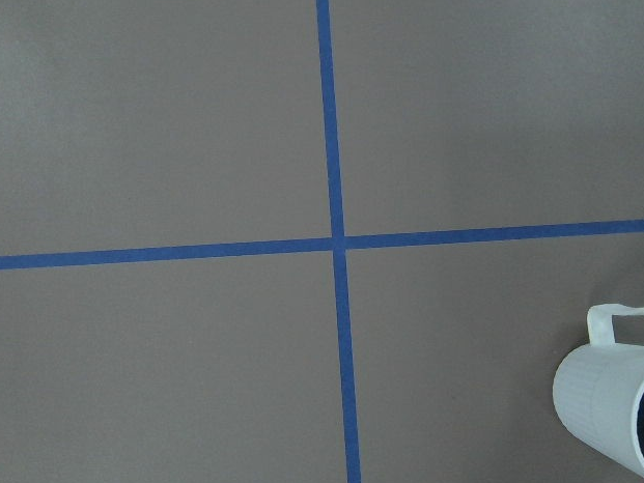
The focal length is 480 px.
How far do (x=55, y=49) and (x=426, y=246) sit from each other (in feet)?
1.077

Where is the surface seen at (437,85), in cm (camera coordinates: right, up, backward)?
(9.1, 12.4, -38.4)

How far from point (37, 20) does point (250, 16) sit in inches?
6.61

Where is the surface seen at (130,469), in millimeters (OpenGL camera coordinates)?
(-138, -164, -346)

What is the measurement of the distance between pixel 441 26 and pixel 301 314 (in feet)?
0.839

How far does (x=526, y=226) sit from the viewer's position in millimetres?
375

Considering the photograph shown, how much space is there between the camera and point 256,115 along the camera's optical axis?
14.82 inches

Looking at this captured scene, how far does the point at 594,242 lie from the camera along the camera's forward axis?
1.232ft

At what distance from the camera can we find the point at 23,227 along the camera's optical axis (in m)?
0.362

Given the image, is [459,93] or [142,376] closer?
[142,376]

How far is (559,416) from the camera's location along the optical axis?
356 mm

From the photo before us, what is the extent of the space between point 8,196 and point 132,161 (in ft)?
0.315

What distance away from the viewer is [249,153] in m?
0.373

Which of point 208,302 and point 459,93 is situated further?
point 459,93

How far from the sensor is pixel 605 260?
0.374 m

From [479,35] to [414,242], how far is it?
17.7cm

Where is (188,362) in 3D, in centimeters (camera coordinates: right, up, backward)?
(-9.9, -8.9, -35.6)

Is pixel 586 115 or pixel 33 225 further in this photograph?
pixel 586 115

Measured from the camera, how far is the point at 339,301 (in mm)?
364

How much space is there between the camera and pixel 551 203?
1.238 ft

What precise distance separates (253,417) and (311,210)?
15.9 centimetres
